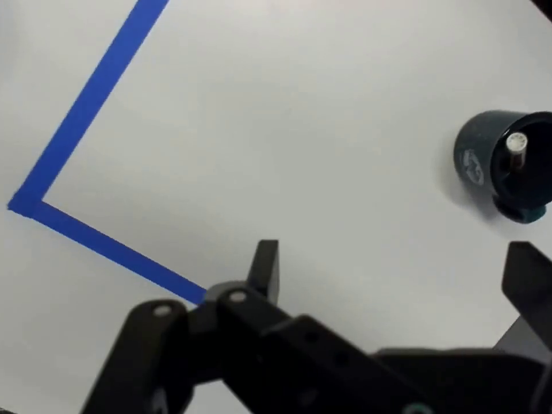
Could you estimate how far the surface at (34, 318) is from the camera? Reply in plain English. The z-distance from the camera to the surface at (34, 318) is 20.0 inches.
Looking at this photo, is the surface at (151, 332) or the surface at (523, 168) farther from where the picture was taken? Reply in plain English. Measured from the camera, the farther of the surface at (151, 332) and the surface at (523, 168) is the surface at (523, 168).
What distance separates the surface at (207, 86) from the camera? Reply in plain English. The z-distance from the camera to the surface at (207, 86) is 17.9 inches.
Looking at this photo, what's the depth of the surface at (23, 49)? Reply in plain English. Along the camera's viewing axis, the surface at (23, 49) is 17.0 inches out.
Could you estimate how far the surface at (134, 40) is from the camera? Reply in plain English. The surface at (134, 40) lies at roughly 17.2 inches from the camera.
dist the surface at (34, 318) to the surface at (269, 85)? Reply in plain English. The distance from the surface at (34, 318) to the surface at (269, 85) is 14.9 inches.
the depth at the surface at (269, 85)? Reply in plain English. Measured from the camera, the surface at (269, 85) is 18.1 inches away.
